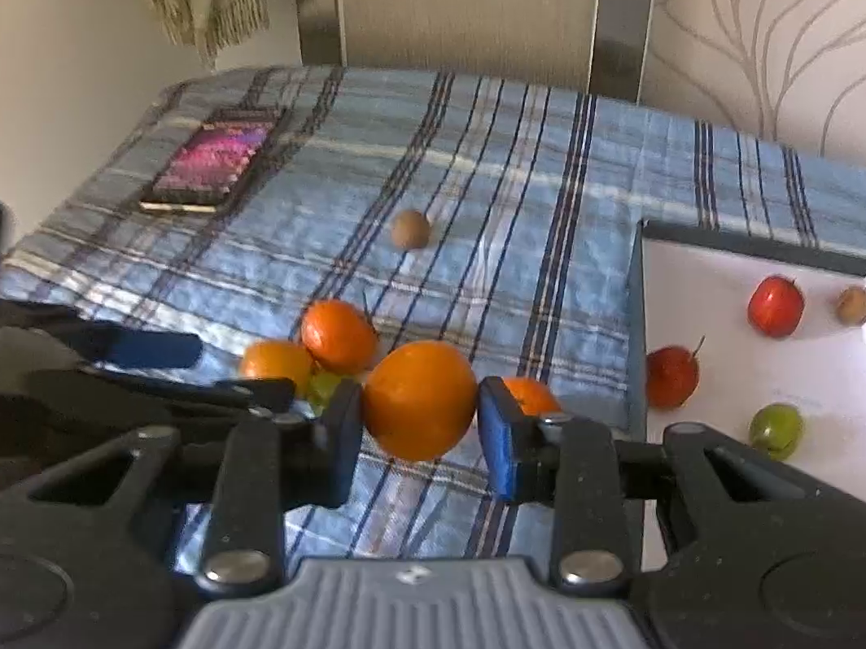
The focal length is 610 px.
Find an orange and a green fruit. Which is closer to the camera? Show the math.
Orange: pixel (340, 337), depth ≈ 28.8 cm
Green fruit: pixel (779, 426), depth ≈ 23.2 cm
Comparison: 23.2 < 28.8
Answer: green fruit
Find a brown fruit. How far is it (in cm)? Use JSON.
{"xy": [408, 228], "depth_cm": 37.7}
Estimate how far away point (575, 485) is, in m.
0.07
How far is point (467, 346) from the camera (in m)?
0.32
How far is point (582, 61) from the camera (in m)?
0.58
